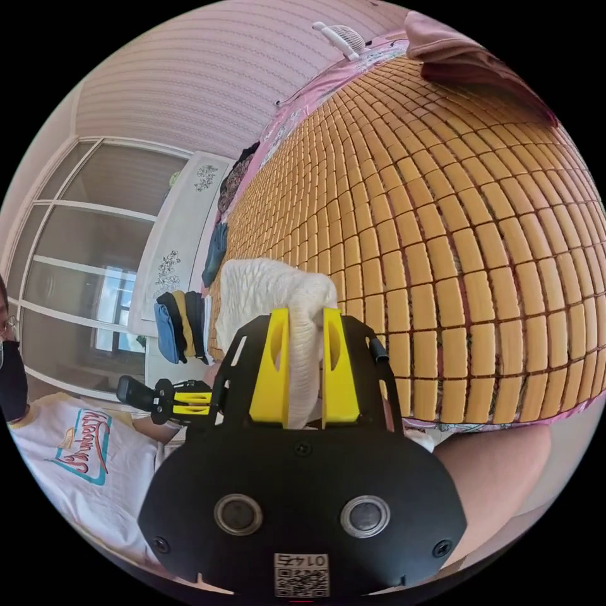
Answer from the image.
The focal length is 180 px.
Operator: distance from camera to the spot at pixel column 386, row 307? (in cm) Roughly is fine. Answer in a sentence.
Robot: Measured from the camera, the spot at pixel column 386, row 307 is 16 centimeters away.
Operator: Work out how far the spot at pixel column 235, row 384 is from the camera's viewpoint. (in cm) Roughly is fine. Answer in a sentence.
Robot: The spot at pixel column 235, row 384 lies at roughly 7 centimeters from the camera.
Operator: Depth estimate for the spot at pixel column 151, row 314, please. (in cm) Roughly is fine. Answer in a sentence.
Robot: The photo places the spot at pixel column 151, row 314 at a depth of 96 centimeters.
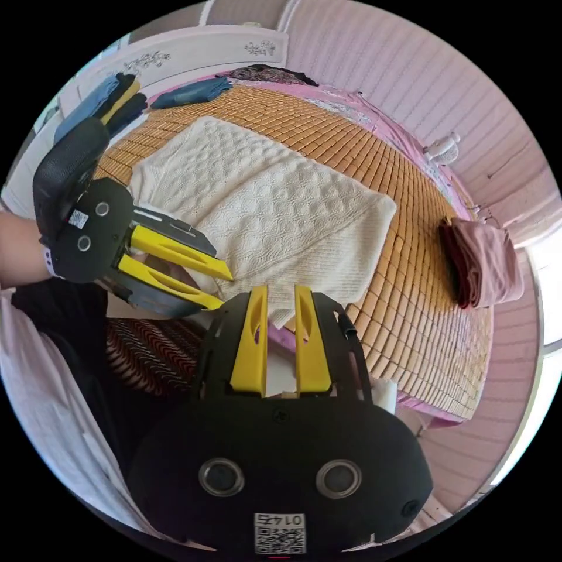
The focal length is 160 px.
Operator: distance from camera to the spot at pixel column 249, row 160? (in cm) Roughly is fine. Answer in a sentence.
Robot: Measured from the camera, the spot at pixel column 249, row 160 is 24 centimeters away.
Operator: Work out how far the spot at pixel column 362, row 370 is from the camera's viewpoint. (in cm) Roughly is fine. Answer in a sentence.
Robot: The spot at pixel column 362, row 370 lies at roughly 6 centimeters from the camera.
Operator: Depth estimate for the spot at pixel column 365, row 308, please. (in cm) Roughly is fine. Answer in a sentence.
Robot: The photo places the spot at pixel column 365, row 308 at a depth of 23 centimeters.
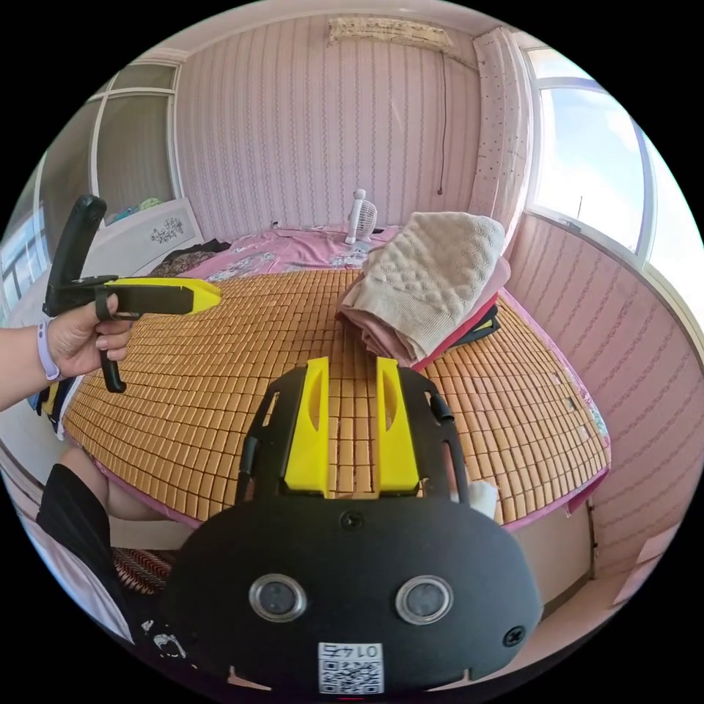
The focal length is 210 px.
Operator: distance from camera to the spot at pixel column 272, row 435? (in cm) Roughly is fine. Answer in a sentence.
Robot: Measured from the camera, the spot at pixel column 272, row 435 is 7 centimeters away.
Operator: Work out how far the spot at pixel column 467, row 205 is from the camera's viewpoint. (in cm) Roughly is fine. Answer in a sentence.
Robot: The spot at pixel column 467, row 205 lies at roughly 130 centimeters from the camera.
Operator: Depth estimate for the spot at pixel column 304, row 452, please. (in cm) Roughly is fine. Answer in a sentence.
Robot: The photo places the spot at pixel column 304, row 452 at a depth of 7 centimeters.
